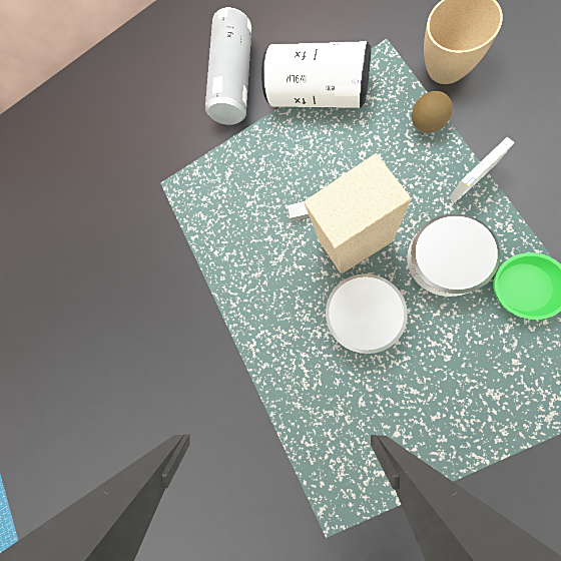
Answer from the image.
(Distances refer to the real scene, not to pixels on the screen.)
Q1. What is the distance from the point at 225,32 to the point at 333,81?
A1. about 16 cm

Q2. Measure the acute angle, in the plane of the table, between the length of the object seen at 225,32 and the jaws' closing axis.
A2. about 87 deg

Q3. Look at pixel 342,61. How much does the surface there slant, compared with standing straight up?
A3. about 76 deg

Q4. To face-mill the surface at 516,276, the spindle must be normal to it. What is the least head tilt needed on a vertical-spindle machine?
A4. about 0 deg

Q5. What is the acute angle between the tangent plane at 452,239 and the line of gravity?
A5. about 90 deg

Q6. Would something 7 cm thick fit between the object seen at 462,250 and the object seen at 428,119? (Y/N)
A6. Y

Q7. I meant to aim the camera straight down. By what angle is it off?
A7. about 15 deg

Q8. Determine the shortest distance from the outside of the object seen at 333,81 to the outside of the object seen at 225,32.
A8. about 3 cm

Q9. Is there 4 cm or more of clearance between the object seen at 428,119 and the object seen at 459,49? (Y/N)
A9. N

